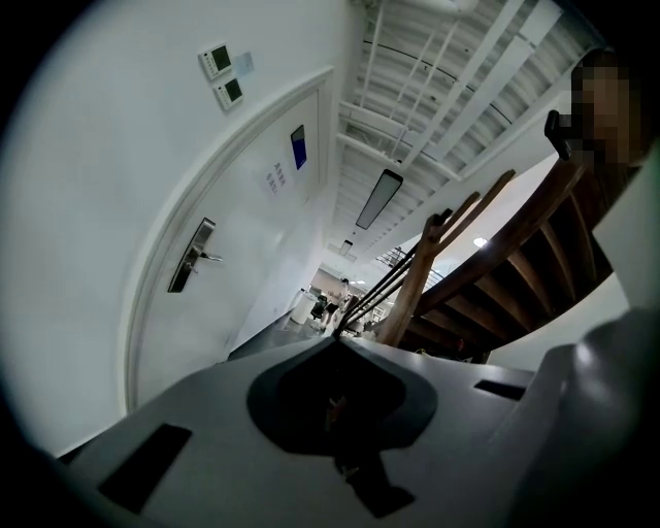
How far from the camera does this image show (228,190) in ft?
1.74

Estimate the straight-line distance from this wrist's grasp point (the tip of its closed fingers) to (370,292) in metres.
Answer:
2.46

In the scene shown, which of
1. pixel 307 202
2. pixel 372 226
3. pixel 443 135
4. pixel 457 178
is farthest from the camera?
pixel 372 226

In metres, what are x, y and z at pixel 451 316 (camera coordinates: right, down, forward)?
(1.128, 0.509, 1.226)

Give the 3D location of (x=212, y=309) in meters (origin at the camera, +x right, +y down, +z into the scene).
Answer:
(-0.727, 0.287, 0.788)

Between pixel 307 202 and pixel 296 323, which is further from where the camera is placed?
pixel 296 323

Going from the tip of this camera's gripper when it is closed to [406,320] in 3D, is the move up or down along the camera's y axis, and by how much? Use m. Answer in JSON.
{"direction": "down", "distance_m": 0.451}

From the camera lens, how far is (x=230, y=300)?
3.122 ft

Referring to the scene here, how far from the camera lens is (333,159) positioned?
4.647 feet

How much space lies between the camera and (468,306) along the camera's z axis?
1.03 metres

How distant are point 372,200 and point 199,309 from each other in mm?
1823

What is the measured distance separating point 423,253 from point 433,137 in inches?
39.16

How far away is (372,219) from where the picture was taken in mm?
2022

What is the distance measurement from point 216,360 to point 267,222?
1.29m

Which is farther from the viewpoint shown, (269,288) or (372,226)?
(372,226)

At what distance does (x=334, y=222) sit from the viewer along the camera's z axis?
3.54 m

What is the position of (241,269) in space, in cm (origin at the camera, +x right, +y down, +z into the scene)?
(-59.5, 4.5, 93.5)

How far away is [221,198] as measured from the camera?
51.9 cm

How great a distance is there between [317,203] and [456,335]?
2.09 m

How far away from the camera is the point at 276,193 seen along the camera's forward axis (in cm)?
88.3

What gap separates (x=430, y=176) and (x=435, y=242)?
0.69m

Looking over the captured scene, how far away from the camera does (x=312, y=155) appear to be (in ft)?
3.31

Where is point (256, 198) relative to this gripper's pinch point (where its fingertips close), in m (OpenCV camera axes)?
(-0.405, -0.389, 0.618)

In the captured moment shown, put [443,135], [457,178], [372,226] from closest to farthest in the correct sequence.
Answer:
1. [443,135]
2. [457,178]
3. [372,226]

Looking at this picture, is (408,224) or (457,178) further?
(408,224)

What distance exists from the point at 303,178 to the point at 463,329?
2.03 meters

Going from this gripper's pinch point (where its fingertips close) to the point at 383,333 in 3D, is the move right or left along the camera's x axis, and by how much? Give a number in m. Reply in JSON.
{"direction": "right", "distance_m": 0.447}
